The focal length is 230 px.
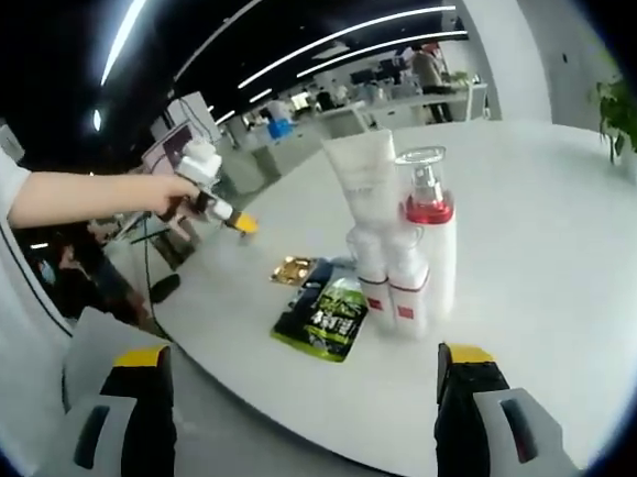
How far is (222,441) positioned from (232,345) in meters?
0.141

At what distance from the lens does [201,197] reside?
0.346 m

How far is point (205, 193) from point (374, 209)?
0.940 ft

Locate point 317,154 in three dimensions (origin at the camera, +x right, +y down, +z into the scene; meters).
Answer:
(-0.002, -0.417, 1.106)

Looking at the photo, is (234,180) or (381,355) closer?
(381,355)

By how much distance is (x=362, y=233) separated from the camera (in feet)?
0.586

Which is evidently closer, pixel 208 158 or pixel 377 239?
pixel 377 239

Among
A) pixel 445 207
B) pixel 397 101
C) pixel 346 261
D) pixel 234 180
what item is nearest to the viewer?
pixel 445 207

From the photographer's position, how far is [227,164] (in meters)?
3.509

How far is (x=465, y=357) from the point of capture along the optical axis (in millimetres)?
74

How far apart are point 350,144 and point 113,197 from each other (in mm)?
313

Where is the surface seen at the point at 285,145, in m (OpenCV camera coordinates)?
(-0.415, -1.214, 2.852)

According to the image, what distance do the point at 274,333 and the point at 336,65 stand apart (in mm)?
4909

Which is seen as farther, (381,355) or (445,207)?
(381,355)

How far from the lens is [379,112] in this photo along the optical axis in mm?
2153

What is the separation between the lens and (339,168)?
189 mm

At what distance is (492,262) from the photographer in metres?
0.237

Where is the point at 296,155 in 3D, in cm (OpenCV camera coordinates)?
(-27.2, -107.0, 286.3)

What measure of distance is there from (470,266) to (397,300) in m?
0.147

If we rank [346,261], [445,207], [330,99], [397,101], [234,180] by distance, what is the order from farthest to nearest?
[330,99] → [234,180] → [397,101] → [346,261] → [445,207]

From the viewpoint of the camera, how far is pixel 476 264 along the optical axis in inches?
9.70

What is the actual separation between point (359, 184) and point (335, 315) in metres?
0.161

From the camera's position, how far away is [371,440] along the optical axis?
0.450 ft
